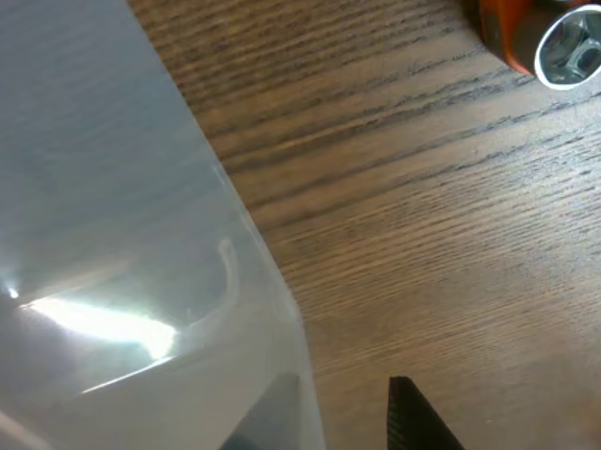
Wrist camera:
Input: Can you see whether the spot at (406,59) or the spot at (508,333) is farther from the camera?
(A) the spot at (406,59) (B) the spot at (508,333)
Output: B
